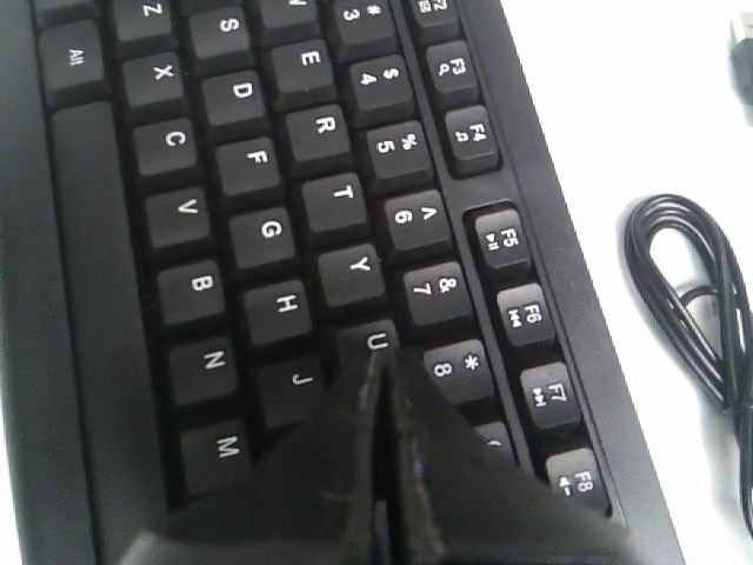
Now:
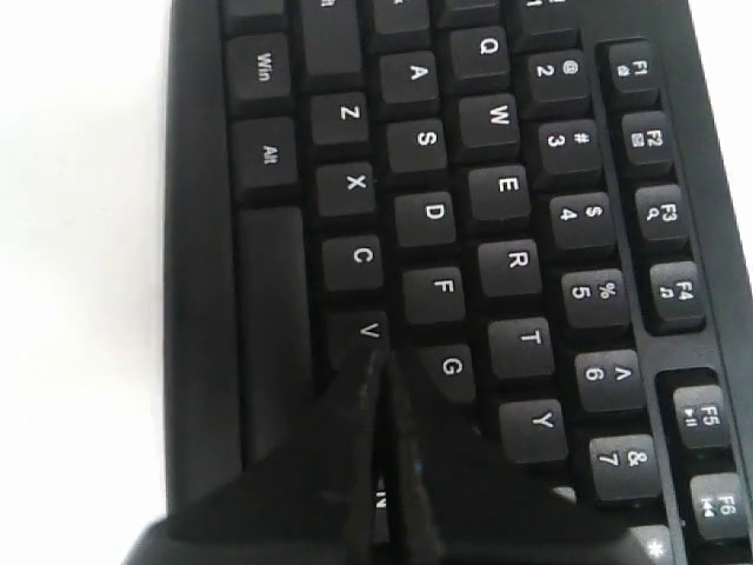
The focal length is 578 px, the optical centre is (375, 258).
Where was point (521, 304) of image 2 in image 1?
[333, 165]
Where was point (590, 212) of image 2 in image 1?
[387, 75]
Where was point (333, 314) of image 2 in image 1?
[150, 196]
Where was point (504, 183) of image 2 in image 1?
[306, 57]
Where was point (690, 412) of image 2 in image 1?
[492, 237]
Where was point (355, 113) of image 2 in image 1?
[158, 10]
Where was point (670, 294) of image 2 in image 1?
[465, 138]
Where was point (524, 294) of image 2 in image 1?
[333, 155]
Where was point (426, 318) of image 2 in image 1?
[242, 187]
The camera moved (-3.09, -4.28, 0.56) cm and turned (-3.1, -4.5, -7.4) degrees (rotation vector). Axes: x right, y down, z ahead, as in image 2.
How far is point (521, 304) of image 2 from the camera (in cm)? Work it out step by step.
Same point in image 1: (333, 165)
Lens distortion: small
Without the rotation = (333, 165) rotated by (3.1, 4.5, 7.4) degrees = (393, 131)
Shift in y = 131 − 304 = -173 px
Pixels from centre = 131 − 258 = -127 px
Depth = (focal length × move down − pixels from centre × move ahead) / shift = (578 × (-4.28) − (-127) × 0.56) / (-173) = (-2473.84 − (-71.12)) / (-173) = -2402.72 / (-173) = 13.9 cm
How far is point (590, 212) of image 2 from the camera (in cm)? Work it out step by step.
Same point in image 1: (387, 75)
Lens distortion: small
Without the rotation = (387, 75) rotated by (3.1, 4.5, 7.4) degrees = (459, 45)
Shift in y = 45 − 212 = -167 px
Pixels from centre = 45 − 258 = -213 px
Depth = (focal length × move down − pixels from centre × move ahead) / shift = (578 × (-4.28) − (-213) × 0.56) / (-167) = (-2473.84 − (-119.28)) / (-167) = -2354.56 / (-167) = 14.1 cm
